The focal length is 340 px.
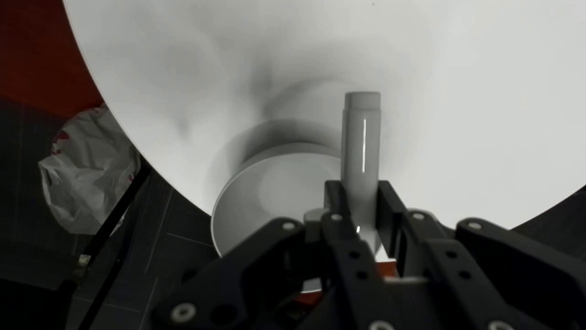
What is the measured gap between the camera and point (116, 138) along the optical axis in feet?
3.329

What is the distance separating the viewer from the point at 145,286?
4.866 ft

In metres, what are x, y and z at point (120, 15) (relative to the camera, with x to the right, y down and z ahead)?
(-0.148, -0.127, 0.283)

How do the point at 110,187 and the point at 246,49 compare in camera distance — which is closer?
the point at 246,49

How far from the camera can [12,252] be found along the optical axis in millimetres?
1356

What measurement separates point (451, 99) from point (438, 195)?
0.401 feet

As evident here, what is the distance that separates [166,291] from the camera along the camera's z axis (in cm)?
150.5

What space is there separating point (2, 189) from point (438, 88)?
149.3 centimetres

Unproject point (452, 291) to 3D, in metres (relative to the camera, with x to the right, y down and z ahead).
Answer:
(0.038, 0.031, 0.082)

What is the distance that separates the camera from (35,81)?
3.420 ft

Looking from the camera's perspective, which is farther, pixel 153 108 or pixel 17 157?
pixel 17 157

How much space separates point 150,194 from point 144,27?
107.0 cm

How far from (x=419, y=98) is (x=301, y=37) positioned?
133 millimetres

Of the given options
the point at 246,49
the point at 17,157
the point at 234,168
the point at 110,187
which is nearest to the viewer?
the point at 246,49

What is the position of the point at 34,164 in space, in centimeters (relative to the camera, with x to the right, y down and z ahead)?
(-91.2, -0.6, 117.5)

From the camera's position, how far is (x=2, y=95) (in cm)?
105.5

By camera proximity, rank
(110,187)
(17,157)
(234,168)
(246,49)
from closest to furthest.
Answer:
(246,49)
(234,168)
(110,187)
(17,157)

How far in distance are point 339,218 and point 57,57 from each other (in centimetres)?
120.2

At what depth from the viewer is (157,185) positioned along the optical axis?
123.5 cm

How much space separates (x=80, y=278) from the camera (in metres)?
0.751

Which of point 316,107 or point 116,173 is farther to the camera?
point 116,173

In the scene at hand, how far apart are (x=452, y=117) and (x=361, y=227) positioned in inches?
9.82

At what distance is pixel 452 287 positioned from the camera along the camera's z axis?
0.084 metres
